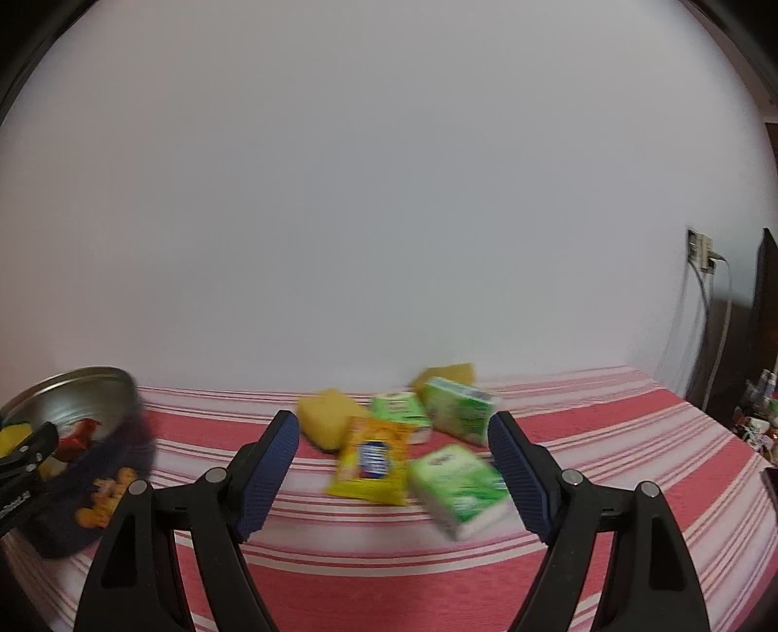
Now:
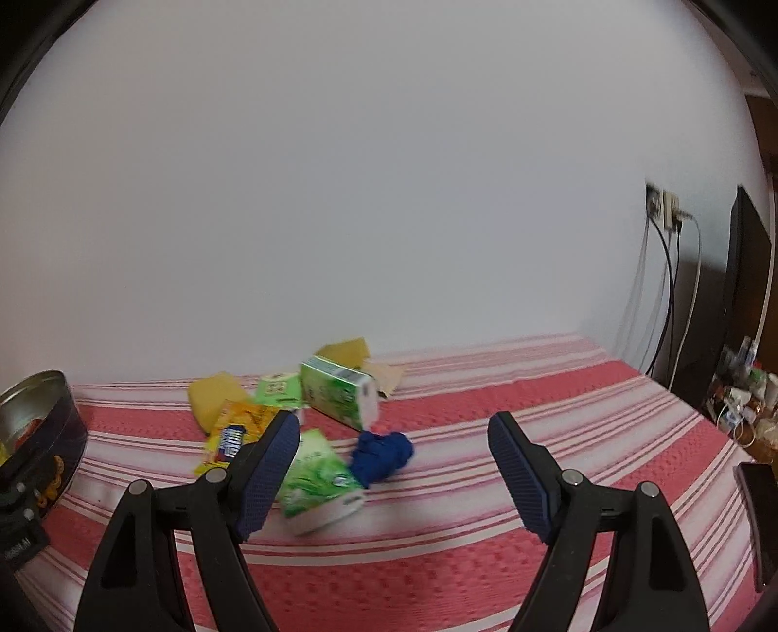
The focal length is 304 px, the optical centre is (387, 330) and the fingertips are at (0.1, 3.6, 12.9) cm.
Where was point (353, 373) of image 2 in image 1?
[482, 394]
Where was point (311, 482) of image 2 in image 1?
[476, 489]
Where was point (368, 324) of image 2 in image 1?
[460, 349]
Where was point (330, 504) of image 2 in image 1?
[494, 507]
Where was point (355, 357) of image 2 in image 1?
[464, 380]
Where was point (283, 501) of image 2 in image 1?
[452, 508]
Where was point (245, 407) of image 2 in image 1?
[381, 423]
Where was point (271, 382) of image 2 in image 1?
[388, 400]
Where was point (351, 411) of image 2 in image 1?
[479, 428]
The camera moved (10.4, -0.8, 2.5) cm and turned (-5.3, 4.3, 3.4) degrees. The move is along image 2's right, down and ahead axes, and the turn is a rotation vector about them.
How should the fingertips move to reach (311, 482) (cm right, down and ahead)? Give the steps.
Same point in image 1: (476, 489)
Lens distortion: too large to triangulate
Estimated depth ≈ 17.7 cm
Right of the camera ≈ -5.0 cm
Down from the camera ≈ 10.0 cm
Offset = (right, down, depth) − fingertips = (-5.0, 10.0, 17.7) − (0.1, 3.6, 12.9) = (-5.1, 6.4, 4.8) cm
Between the fingers? no
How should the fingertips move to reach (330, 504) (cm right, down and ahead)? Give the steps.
Same point in image 1: (494, 507)
Lens distortion: too large to triangulate
Estimated depth ≈ 17.1 cm
Right of the camera ≈ -3.7 cm
Down from the camera ≈ 11.3 cm
Offset = (right, down, depth) − fingertips = (-3.7, 11.3, 17.1) − (0.1, 3.6, 12.9) = (-3.8, 7.7, 4.2) cm
Between the fingers? no
